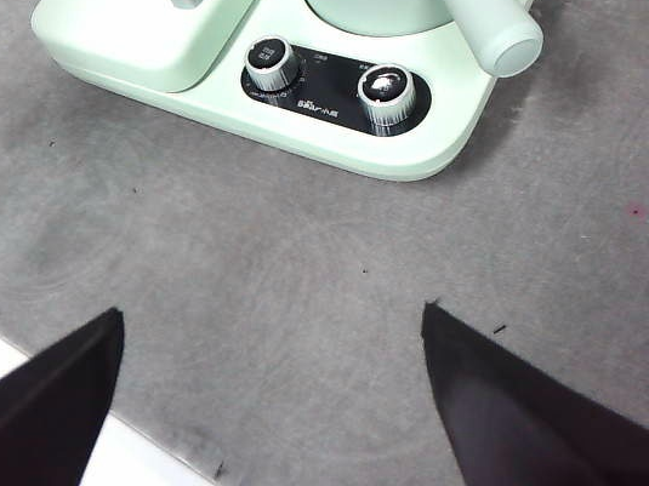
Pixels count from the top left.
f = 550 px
Q1. If a crop mistakenly cut the lid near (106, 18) out of the photo, which half was removed, left or right?
A1. left

Q2. Shifting the gripper to the camera's left: is that moving closer to the lid?
A2. yes

